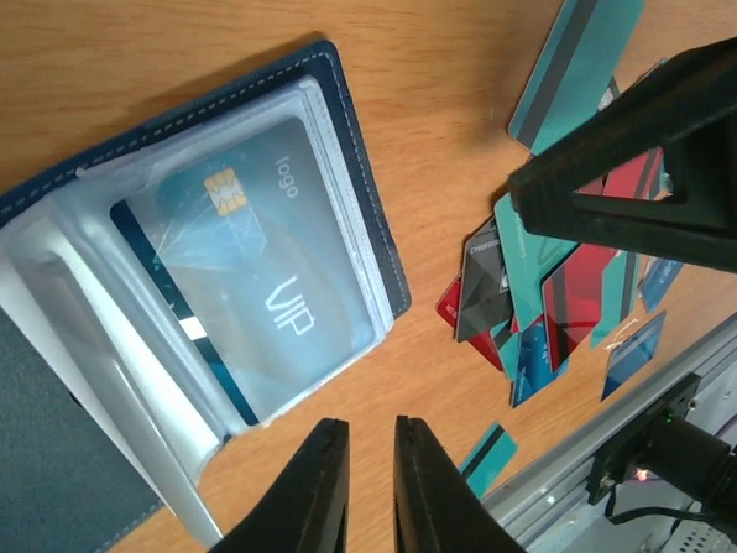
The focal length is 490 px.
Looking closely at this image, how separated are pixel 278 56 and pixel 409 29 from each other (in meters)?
0.047

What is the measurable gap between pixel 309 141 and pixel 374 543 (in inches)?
8.78

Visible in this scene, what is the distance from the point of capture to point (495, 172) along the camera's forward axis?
0.204 metres

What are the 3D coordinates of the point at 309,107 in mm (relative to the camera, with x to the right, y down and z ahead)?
(-16, -46, 130)

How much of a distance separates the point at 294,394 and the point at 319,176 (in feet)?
0.242

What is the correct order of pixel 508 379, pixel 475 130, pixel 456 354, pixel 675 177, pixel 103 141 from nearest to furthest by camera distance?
pixel 103 141 < pixel 675 177 < pixel 475 130 < pixel 456 354 < pixel 508 379

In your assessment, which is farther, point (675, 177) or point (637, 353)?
point (637, 353)

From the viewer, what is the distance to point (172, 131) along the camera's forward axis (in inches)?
4.63

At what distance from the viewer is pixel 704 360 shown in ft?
1.771

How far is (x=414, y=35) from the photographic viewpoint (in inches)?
6.07

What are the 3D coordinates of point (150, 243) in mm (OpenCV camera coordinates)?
(-53, -8, 117)

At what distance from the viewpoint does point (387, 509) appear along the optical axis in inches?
10.06

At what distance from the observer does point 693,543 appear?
0.813 metres

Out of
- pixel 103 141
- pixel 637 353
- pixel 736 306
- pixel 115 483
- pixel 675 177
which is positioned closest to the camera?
pixel 103 141

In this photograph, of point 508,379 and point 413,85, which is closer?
point 413,85

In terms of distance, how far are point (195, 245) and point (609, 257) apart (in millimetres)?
252

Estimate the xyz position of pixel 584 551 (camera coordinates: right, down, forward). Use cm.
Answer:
(23.7, 30.1, 52.9)

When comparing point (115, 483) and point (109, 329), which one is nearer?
point (109, 329)

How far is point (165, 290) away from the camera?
0.124 metres

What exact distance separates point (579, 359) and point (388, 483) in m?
0.168

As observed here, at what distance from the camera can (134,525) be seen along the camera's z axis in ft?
0.500

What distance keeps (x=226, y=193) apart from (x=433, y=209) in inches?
3.55

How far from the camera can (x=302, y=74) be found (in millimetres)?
132
